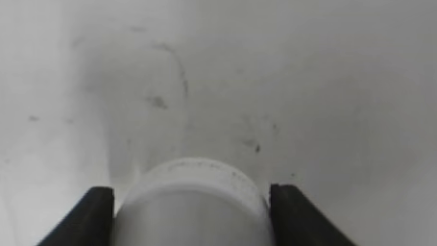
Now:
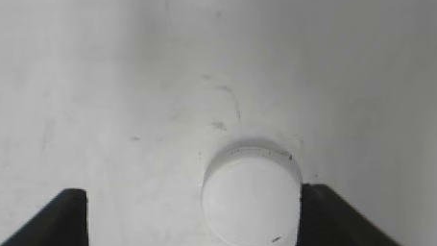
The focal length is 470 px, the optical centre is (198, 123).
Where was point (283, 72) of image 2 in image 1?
[251, 26]
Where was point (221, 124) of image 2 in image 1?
[160, 100]
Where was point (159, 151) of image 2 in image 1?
[71, 137]
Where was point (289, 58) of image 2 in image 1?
[260, 4]
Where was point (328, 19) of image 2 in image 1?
out of view
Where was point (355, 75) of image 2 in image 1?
[355, 33]
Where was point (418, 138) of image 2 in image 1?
[436, 127]
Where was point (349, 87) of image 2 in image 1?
[344, 51]
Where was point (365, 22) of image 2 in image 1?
out of view
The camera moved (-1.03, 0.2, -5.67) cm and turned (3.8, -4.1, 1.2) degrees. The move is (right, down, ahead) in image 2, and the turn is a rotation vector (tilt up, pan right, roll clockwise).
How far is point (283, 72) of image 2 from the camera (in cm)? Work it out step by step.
In image 1: (251, 26)
Lens distortion: small
Without the rotation = (251, 26) rotated by (-3.8, 4.1, -1.2) degrees = (283, 56)
Shift in y = 56 - 72 = -16 px
Pixels from centre = 56 - 123 = -67 px
Depth = (focal length * move down - pixels from centre * move ahead) / shift = (470 * 0.2 - (-67) * (-5.67)) / (-16) = (94 - 379.89) / (-16) = -285.89 / (-16) = 17.9 cm
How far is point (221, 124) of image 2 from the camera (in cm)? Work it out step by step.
In image 1: (160, 100)
Lens distortion: small
Without the rotation = (160, 100) rotated by (-3.8, 4.1, -1.2) degrees = (194, 132)
Shift in x = 194 - 221 = -27 px
Pixels from centre = 194 - 198 = -4 px
Depth = (focal length * move right - pixels from centre * move ahead) / shift = (470 * (-1.03) - (-4) * (-5.67)) / (-27) = (-484.1 - 22.68) / (-27) = -506.78 / (-27) = 18.8 cm
